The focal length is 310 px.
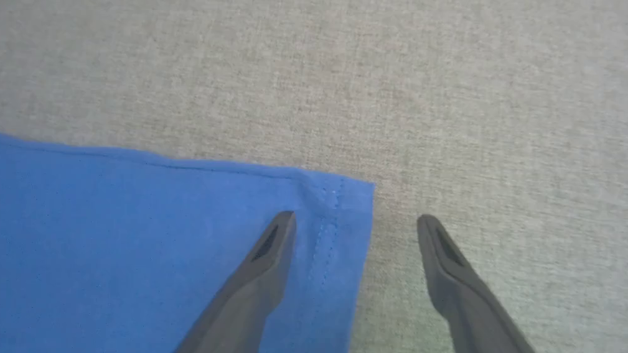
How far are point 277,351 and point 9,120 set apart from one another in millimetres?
144

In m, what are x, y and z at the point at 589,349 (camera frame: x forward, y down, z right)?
(0.092, 0.061, 0.096)

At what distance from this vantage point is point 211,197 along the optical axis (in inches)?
4.74

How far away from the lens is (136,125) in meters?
0.129

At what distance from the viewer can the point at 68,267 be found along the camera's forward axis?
0.379 feet

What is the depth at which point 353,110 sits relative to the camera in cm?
12.3

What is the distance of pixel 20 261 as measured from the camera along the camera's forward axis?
117 millimetres

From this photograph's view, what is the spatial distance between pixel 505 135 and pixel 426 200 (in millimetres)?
42

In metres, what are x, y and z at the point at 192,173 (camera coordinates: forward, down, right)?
(0.123, -0.001, -0.047)

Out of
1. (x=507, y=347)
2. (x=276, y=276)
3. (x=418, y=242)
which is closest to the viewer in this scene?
(x=507, y=347)

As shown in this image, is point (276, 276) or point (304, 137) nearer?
point (276, 276)

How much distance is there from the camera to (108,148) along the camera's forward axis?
0.416 ft

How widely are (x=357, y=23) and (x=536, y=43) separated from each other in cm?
8.0

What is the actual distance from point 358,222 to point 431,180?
3.2 cm

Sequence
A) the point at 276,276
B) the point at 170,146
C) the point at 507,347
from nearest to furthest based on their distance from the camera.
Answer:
the point at 507,347, the point at 276,276, the point at 170,146

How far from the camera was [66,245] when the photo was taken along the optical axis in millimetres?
118

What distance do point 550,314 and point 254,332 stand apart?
101mm

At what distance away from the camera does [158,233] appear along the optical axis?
0.118 m

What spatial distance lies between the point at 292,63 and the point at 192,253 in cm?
8.5

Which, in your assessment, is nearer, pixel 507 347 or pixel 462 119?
pixel 507 347

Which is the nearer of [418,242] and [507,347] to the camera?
[507,347]

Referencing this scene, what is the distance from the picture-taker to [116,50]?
0.457 ft

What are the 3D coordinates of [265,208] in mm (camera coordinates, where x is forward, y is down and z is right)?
(118, 12, -18)
